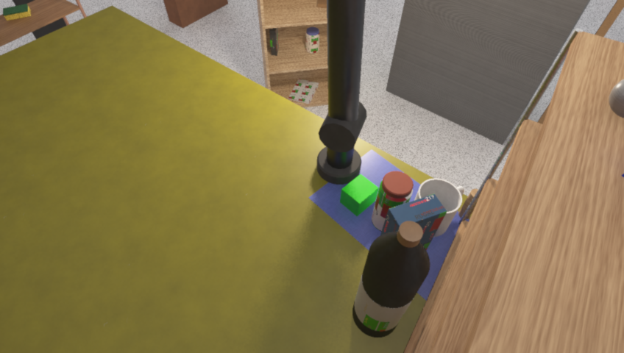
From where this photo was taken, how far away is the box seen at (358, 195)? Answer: 83.5 centimetres
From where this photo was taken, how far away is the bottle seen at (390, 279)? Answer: 51.7 centimetres
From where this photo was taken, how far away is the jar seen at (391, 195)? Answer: 73.3 centimetres
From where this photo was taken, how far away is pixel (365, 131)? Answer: 233.9 centimetres
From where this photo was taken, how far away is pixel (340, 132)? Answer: 79.0 centimetres
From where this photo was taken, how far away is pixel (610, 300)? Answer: 26.7 centimetres
